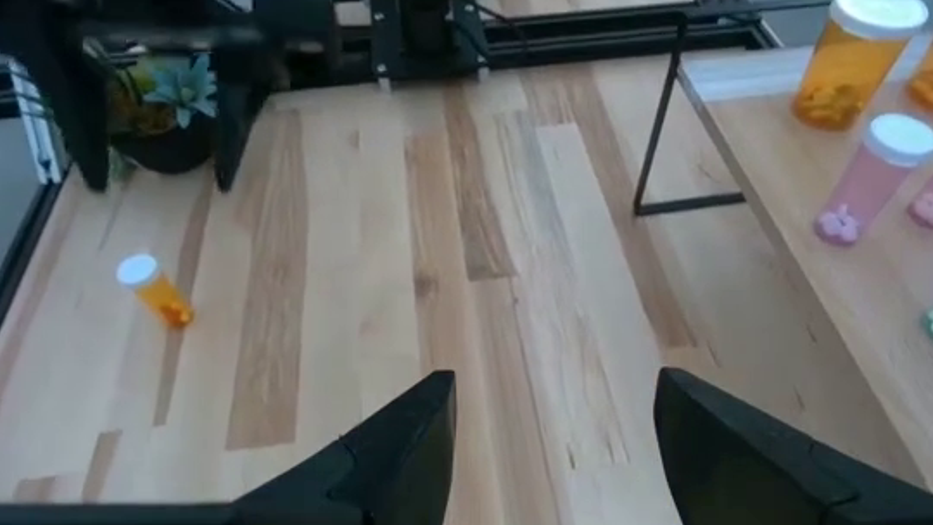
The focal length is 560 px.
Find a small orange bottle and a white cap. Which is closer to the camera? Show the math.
Small orange bottle: pixel (142, 277), depth: about 38.0 cm
White cap: pixel (880, 12), depth: about 28.5 cm
Comparison: 28.5 < 38.0
Closer to the camera: white cap
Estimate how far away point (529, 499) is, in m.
0.352
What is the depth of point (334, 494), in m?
0.061
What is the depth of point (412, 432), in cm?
7.7
